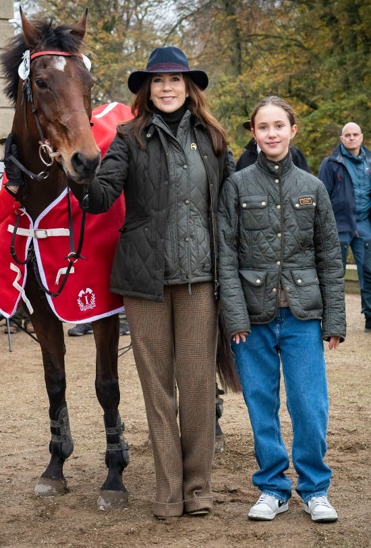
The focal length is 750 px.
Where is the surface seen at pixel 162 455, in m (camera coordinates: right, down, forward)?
(-0.11, 0.83, 3.42)

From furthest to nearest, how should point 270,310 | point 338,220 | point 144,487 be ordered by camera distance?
point 338,220, point 144,487, point 270,310

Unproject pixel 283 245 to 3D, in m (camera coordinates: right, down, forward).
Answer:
(0.43, -0.12, 3.31)

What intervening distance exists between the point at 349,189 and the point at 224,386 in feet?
13.7

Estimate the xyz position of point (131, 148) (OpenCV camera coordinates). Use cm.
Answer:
(-24, -56, 335)

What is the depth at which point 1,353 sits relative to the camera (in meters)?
7.82

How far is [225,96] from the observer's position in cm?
1650

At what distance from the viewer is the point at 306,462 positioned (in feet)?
11.0

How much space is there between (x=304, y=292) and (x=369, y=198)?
16.7ft

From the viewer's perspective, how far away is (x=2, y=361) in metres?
7.46

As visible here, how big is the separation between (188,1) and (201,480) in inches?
646

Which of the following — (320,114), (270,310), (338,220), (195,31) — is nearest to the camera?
(270,310)

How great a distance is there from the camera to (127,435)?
4895 millimetres

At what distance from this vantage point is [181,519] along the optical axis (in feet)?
11.2

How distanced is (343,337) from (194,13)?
15.7 m

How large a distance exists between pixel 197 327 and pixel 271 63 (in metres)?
14.4

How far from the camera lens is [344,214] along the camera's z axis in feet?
26.2

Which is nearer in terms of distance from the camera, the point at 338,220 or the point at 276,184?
the point at 276,184

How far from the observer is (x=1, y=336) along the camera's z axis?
880 cm

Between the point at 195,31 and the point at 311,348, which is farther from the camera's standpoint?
the point at 195,31

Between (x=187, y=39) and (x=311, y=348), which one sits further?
(x=187, y=39)

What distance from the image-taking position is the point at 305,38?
16.0 m

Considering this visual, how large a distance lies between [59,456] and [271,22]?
14994 millimetres
